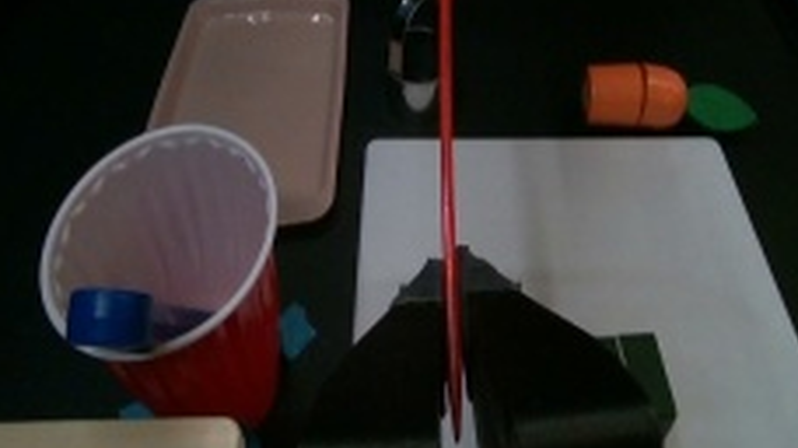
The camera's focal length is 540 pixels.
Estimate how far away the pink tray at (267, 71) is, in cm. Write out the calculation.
Actual size: about 16.5 cm
Edge pixels: (158, 94), (342, 111)
Apparent size = sqrt((342 - 158)^2 + (111 - 94)^2) = 185 px
Depth = focal length * actual size / apparent size = 540 * 16.5 / 185 = 48.2 cm
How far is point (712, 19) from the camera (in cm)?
53.7
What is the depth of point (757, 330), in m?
0.345
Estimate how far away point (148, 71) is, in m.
0.508
